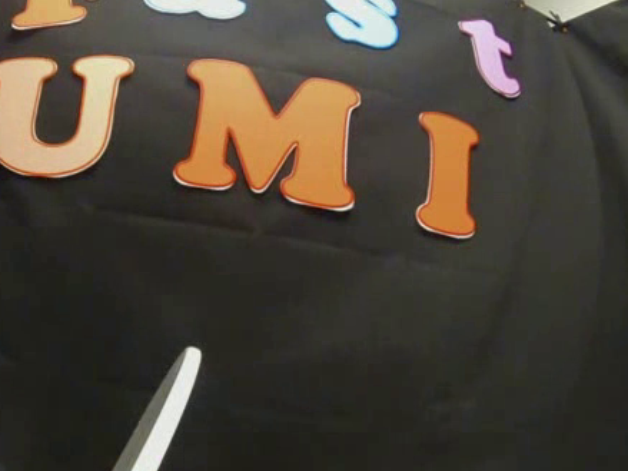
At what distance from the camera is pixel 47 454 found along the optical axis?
0.857 m

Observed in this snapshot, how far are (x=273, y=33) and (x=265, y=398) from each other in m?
0.933

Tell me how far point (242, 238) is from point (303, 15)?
25.40 inches

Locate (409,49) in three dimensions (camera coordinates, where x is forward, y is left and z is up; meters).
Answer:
(1.070, -0.299, 0.526)

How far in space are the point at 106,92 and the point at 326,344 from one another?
0.783 metres

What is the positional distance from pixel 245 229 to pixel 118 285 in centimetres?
30.1

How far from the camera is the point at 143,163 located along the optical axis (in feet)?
2.995

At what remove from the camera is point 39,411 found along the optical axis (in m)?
0.862

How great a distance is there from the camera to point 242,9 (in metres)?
0.979

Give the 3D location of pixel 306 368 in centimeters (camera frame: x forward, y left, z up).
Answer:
(95.5, 0.3, -31.7)

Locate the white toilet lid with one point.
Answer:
(165, 405)

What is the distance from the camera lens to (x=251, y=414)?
92.9 cm

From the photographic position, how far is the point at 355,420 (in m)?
0.973

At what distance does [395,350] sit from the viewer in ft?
3.272

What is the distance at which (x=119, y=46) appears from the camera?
91.3 centimetres
